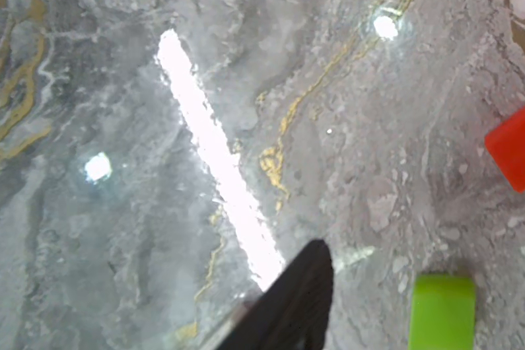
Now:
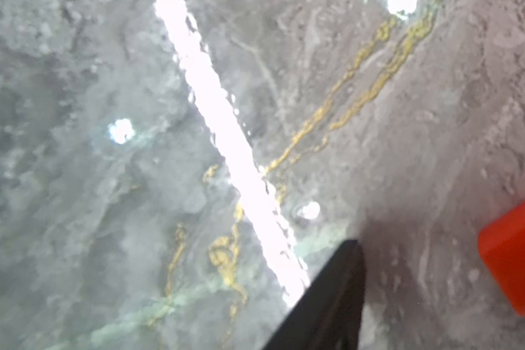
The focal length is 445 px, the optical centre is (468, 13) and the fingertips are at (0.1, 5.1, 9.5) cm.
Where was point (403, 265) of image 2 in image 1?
[409, 163]
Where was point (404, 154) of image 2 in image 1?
[408, 77]
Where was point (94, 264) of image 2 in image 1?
[168, 173]
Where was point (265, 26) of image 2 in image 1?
out of view
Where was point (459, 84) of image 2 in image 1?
[448, 22]
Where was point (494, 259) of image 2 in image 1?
[497, 150]
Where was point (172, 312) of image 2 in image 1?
[229, 209]
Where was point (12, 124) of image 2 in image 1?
[107, 65]
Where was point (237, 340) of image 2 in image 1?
[281, 230]
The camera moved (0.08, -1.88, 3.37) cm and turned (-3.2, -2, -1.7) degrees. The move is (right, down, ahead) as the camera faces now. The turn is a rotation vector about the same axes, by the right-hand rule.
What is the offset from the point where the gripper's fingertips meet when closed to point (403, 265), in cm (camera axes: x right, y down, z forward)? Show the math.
In image 1: (409, 163)
Lens distortion: small
With the camera's turn undone = (409, 163) rotated by (3.2, 2, 1.7) degrees = (422, 134)
Shift in y = 134 - 265 = -131 px
Pixels from centre = 134 - 13 = 121 px
Depth = (focal length · move down - pixels from centre · move ahead) / shift = (445 · (-1.88) - 121 · 3.37) / (-131) = (-836.6 - 407.77) / (-131) = -1244.37 / (-131) = 9.5 cm
Right of the camera ≈ -1.4 cm
Down from the camera ≈ 5.0 cm
From the fingertips = (right, down, depth) - fingertips = (-1.4, 5.0, 9.5) - (0.1, 5.1, 9.5) = (-1.5, -0.1, 0.0) cm
Between the fingers? yes
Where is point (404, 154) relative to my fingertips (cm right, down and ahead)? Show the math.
In image 1: (408, 77)
Lens distortion: small
With the camera's turn undone = (408, 77) rotated by (3.2, 2, 1.7) degrees = (423, 50)
Shift in y = 50 - 154 = -104 px
Pixels from centre = 50 - 13 = 37 px
Depth = (focal length · move down - pixels from centre · move ahead) / shift = (445 · (-1.88) - 37 · 3.37) / (-104) = (-836.6 - 124.69) / (-104) = -961.29 / (-104) = 9.2 cm
Right of the camera = (x - centre x) · depth / focal length = (404 - 468) · 9.2 / 445 = -1.3 cm
Down from the camera = (y - centre y) · depth / focal length = (154 - 13) · 9.2 / 445 = 2.9 cm
From the fingertips = (right, down, depth) - fingertips = (-1.3, 2.9, 9.2) - (0.1, 5.1, 9.5) = (-1.4, -2.2, -0.3) cm
Between the fingers? no
